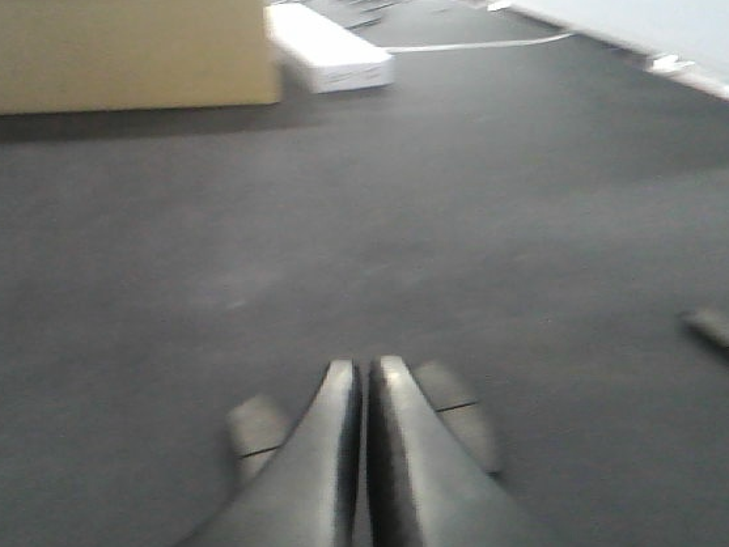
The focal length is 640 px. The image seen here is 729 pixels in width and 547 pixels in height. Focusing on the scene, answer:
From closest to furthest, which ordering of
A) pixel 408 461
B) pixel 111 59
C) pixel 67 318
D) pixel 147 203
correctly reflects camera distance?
pixel 408 461 → pixel 67 318 → pixel 147 203 → pixel 111 59

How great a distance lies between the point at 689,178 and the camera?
2.601ft

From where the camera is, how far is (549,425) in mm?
433

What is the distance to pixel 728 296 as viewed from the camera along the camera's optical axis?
1.867 ft

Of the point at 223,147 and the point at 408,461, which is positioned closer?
the point at 408,461

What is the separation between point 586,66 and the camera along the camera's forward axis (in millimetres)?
1273

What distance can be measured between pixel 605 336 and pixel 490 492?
472 millimetres

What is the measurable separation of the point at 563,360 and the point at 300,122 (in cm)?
59.4

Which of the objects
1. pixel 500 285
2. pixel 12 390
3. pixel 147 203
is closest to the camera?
pixel 12 390

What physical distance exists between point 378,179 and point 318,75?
384mm

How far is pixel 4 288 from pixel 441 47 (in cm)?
108.3

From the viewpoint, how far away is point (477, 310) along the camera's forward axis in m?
0.542

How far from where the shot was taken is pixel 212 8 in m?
0.913

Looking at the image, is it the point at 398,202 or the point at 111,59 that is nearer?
the point at 398,202

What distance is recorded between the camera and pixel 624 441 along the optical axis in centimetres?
42.3

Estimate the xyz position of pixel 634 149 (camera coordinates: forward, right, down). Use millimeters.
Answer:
(878, 368, -169)

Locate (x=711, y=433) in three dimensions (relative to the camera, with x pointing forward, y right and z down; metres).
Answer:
(0.430, 0.226, 0.104)

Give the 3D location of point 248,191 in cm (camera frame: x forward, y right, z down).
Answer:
(73.8, -13.4, -9.4)

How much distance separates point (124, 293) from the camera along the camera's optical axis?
21.86 inches

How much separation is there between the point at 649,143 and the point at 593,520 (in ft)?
2.209

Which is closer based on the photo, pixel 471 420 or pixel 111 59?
pixel 471 420

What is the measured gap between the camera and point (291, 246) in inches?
24.79

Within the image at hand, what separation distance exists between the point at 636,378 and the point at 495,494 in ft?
1.439
